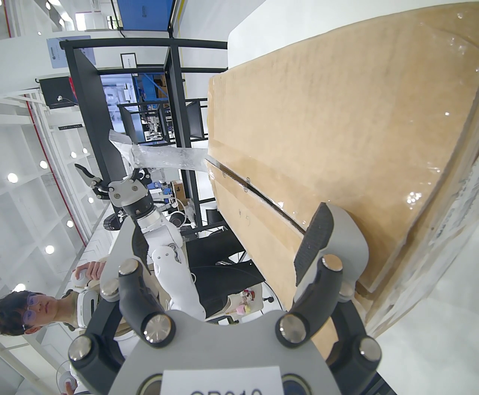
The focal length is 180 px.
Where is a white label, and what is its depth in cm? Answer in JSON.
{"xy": [250, 380], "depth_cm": 4.5}
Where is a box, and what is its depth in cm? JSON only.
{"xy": [376, 133], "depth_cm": 7.4}
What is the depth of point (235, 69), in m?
0.184
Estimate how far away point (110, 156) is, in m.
0.715
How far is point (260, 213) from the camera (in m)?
0.191
